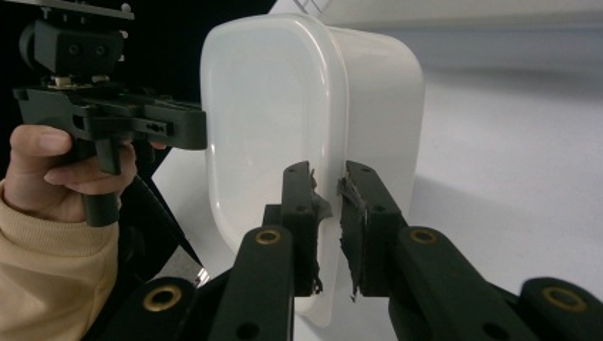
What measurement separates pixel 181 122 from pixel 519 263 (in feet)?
0.65

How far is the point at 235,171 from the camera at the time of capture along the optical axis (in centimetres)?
18.2

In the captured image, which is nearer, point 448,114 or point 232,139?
point 232,139

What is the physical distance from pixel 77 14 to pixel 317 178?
0.671 ft

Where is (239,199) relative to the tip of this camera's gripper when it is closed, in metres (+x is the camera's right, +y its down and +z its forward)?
(-0.046, 0.011, 0.074)

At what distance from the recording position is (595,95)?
0.548ft

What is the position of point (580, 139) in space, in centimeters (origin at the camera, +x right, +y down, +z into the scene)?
(14.8, -1.6, 16.2)

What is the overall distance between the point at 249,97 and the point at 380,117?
0.07 metres

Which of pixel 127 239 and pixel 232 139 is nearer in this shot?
pixel 232 139

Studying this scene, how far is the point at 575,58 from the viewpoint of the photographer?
0.595 feet

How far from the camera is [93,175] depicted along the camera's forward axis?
0.739 feet

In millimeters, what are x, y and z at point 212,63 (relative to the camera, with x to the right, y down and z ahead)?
(-50, -60, 174)

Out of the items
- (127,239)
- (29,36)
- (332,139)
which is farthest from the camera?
(127,239)

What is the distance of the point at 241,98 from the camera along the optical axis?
0.531 ft

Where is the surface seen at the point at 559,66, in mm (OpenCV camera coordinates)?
(156, -63, 186)

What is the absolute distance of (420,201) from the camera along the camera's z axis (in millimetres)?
203

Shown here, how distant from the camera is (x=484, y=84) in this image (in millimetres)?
211

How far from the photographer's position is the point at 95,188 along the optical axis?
9.10 inches

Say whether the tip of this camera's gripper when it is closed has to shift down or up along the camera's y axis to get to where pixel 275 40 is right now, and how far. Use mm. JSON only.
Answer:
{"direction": "up", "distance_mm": 54}

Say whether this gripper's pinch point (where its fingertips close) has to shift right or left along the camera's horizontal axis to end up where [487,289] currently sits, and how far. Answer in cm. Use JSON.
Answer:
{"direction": "right", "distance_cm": 2.3}

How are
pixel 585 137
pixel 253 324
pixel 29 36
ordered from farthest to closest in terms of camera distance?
1. pixel 29 36
2. pixel 585 137
3. pixel 253 324

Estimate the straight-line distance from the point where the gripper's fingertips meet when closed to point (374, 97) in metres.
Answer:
0.04

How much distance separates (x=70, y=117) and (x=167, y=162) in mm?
318

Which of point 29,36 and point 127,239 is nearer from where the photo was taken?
point 29,36

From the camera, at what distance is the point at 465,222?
0.18 metres

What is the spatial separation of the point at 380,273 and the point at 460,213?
0.431 feet

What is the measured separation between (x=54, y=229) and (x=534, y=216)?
1.103ft
